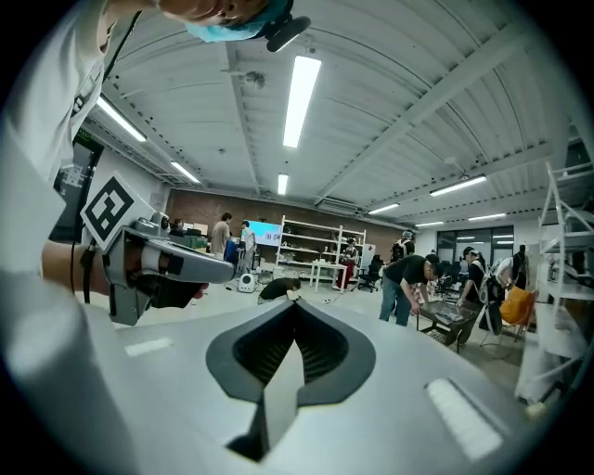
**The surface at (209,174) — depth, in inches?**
I'd say 147.5 in.

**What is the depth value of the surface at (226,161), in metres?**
Close to 3.028 m.

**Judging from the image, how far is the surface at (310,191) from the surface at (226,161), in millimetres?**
Estimated: 2583 mm.

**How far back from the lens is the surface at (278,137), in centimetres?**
About 219.3 cm from the camera.

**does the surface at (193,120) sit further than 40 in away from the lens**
Yes

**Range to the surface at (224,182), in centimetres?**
Depth: 413.1 cm.

